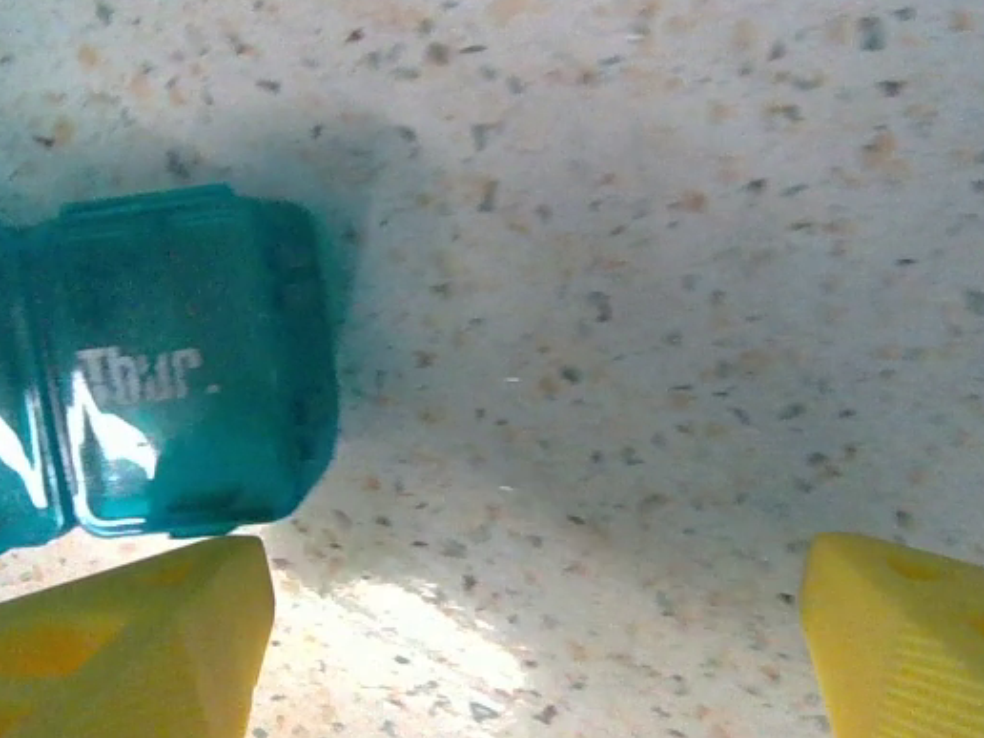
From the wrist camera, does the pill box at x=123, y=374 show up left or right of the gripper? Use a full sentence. The pill box at x=123, y=374 is positioned to the gripper's left.
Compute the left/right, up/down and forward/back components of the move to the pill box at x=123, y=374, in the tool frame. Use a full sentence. The TCP reaches the pill box at x=123, y=374 after a tool-frame translation of 1.9 inches to the left, 1.0 inches up and 0.2 inches forward.
